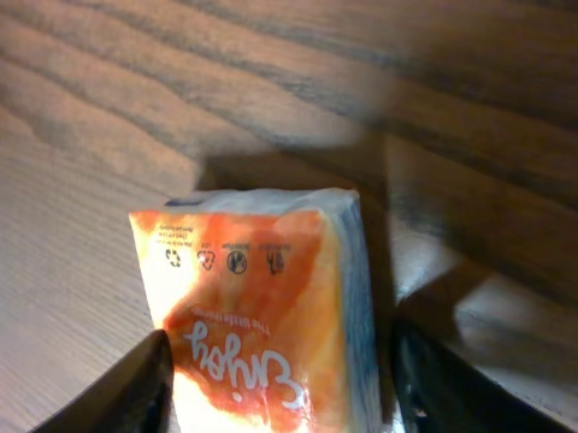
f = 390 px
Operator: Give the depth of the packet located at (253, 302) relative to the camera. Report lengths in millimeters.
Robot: 78 mm
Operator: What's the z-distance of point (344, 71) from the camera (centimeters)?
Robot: 8.3 cm
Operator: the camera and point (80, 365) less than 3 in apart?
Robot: No
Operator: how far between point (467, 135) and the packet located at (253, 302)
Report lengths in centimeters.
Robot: 5.3 cm
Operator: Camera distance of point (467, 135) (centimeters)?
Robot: 7.7 cm
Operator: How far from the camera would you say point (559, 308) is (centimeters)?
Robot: 8.0 cm
